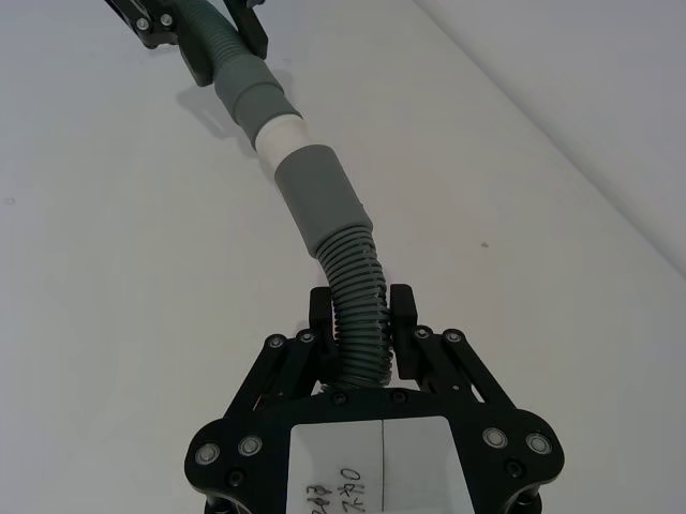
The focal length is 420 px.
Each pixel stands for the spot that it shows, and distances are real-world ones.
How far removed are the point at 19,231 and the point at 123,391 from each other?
113 mm

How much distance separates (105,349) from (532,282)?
24.3 cm

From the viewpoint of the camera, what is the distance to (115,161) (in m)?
0.26

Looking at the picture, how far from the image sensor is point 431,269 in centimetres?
25.6

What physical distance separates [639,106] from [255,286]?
0.29 m

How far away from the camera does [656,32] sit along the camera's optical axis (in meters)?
0.27

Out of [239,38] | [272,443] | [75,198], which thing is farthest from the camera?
[75,198]

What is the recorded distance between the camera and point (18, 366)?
0.19 metres

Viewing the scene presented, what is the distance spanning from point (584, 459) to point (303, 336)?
16.3cm

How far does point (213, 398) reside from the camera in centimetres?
19.8

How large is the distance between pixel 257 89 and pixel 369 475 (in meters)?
0.15

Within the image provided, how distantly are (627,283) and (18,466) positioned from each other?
0.35 metres

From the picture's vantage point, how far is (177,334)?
212 millimetres

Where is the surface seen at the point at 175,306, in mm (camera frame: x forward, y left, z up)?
(219, 89, -26)

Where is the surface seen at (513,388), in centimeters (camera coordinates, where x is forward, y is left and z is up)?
(22.3, -9.0, -7.0)

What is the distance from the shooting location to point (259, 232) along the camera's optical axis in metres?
0.25

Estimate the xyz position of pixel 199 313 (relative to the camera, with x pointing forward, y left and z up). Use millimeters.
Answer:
(219, 76, -29)

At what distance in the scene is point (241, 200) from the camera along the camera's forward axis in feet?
0.86

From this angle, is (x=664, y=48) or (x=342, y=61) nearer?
(x=664, y=48)

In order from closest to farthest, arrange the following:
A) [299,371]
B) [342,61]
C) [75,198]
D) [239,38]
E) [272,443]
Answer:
[272,443]
[299,371]
[239,38]
[75,198]
[342,61]

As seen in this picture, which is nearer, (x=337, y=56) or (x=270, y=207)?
(x=270, y=207)

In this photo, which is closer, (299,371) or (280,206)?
(299,371)

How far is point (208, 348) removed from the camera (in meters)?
0.21
